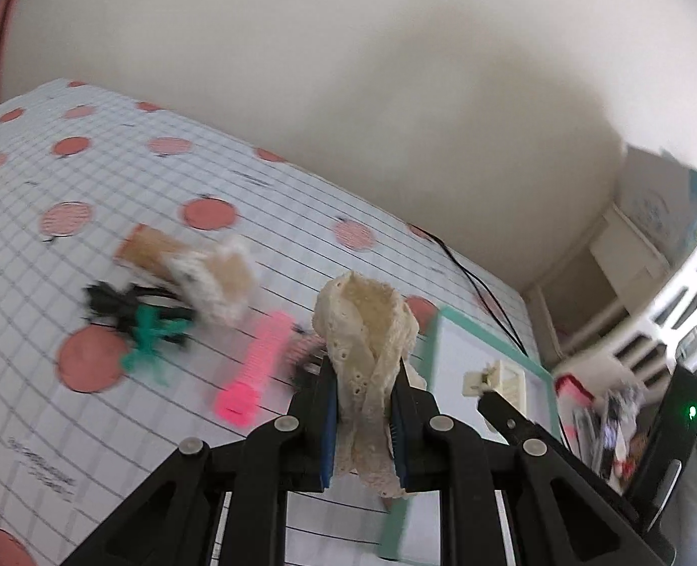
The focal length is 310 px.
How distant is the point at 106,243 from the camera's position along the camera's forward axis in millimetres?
244

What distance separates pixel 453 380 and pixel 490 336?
0.309ft

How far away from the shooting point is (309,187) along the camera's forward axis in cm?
47.0

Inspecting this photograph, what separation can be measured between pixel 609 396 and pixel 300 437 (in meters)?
0.579

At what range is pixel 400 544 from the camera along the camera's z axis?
0.161 metres

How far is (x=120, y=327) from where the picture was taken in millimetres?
191

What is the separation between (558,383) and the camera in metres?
0.409

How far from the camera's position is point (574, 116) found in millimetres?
401

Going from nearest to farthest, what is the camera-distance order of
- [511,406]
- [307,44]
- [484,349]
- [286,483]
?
[286,483] → [511,406] → [484,349] → [307,44]

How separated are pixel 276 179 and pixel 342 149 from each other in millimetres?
172

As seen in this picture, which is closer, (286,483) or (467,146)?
(286,483)

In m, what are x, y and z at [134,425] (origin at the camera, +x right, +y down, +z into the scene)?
(-0.156, 0.102, 0.166)

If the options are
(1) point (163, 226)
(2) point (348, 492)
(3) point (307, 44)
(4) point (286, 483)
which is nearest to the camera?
(4) point (286, 483)

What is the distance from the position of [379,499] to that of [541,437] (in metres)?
0.158

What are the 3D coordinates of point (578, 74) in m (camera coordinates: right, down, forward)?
(0.415, -0.385, 0.346)

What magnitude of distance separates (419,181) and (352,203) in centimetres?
16.1

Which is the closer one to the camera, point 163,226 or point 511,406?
point 511,406

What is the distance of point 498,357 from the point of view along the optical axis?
0.390 m

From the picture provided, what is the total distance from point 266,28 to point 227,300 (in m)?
0.510

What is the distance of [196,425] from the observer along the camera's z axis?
192 mm

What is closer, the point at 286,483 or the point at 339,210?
the point at 286,483

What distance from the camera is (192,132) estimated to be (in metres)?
0.438

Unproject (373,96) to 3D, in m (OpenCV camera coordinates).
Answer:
(0.042, -0.331, 0.477)
